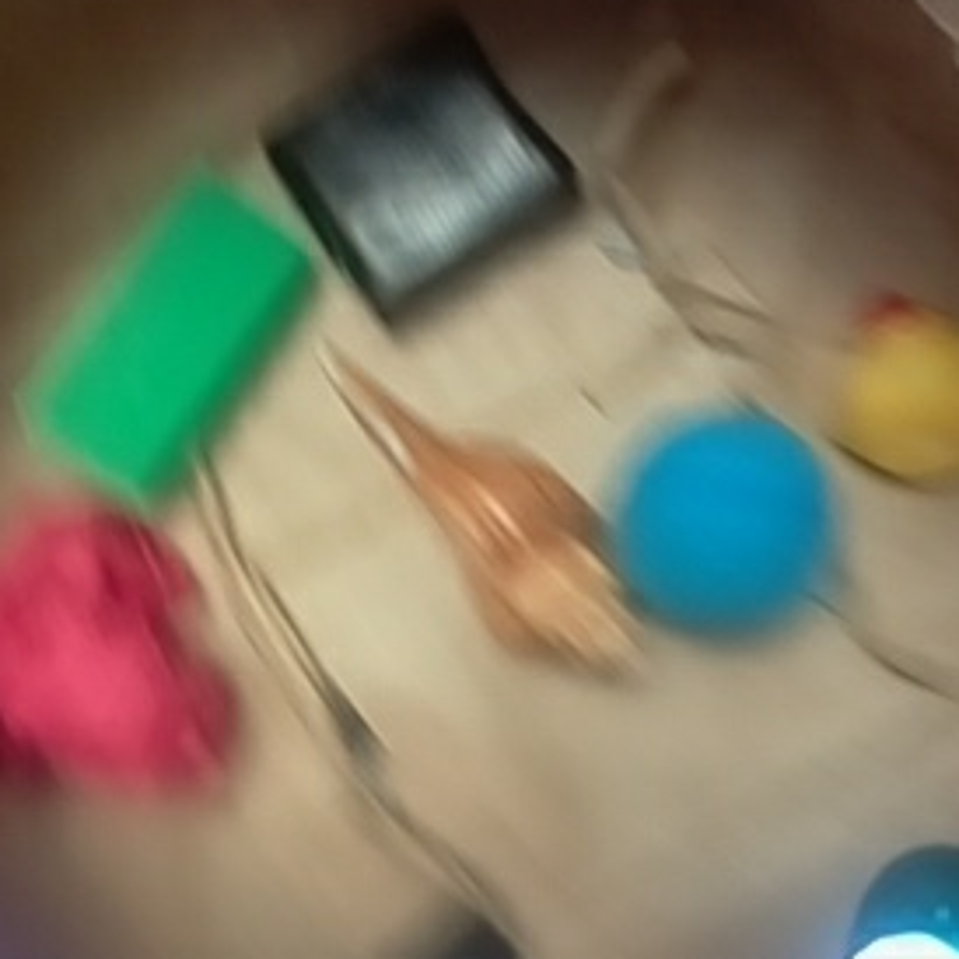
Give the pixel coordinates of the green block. x=162, y=330
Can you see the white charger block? No.
